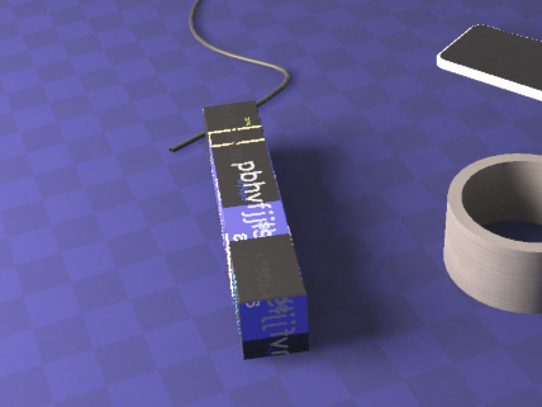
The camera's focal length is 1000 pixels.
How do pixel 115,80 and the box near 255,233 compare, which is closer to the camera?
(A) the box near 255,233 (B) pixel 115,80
(A) the box near 255,233
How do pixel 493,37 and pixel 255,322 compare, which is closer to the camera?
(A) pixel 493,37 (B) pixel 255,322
(B) pixel 255,322
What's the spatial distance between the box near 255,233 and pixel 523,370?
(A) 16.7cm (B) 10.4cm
(A) 16.7cm
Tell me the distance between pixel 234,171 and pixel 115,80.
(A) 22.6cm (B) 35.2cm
(A) 22.6cm
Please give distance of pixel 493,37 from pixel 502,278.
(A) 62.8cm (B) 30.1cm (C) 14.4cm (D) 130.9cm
(B) 30.1cm
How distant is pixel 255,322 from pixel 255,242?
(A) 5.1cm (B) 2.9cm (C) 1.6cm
(A) 5.1cm
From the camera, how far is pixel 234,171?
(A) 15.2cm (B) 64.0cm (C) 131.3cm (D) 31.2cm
(B) 64.0cm
